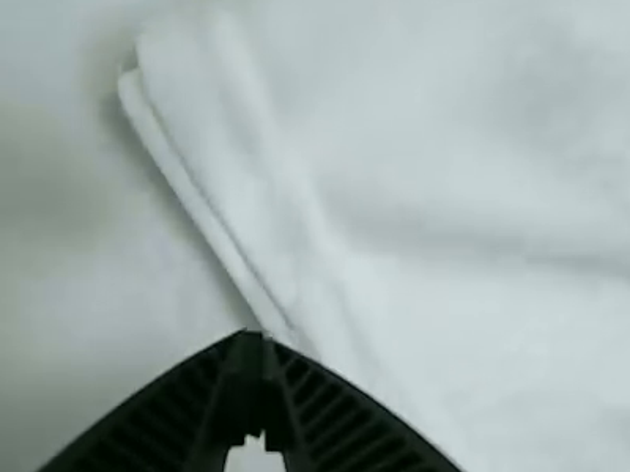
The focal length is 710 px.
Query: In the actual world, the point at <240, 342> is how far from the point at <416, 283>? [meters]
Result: 0.063 meters
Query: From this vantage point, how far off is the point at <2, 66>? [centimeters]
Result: 15.1 centimeters
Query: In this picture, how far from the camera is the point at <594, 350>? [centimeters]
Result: 18.5 centimeters
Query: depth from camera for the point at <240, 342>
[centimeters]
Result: 13.0 centimeters
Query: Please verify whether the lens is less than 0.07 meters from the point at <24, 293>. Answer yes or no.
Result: No
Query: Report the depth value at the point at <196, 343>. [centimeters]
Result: 17.7 centimeters
